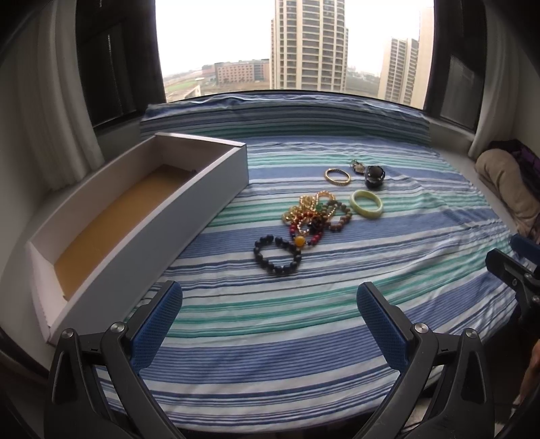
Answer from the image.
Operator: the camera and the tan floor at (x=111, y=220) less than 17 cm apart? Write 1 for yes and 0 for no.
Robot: 0
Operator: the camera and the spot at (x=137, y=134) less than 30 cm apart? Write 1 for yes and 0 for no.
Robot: 0
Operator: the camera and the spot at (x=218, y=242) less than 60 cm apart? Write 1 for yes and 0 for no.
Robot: 1
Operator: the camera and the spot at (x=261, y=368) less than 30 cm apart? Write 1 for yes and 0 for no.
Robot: 1
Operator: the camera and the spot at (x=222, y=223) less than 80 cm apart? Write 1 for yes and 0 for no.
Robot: 1
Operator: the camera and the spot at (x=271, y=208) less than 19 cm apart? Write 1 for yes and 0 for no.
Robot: 0
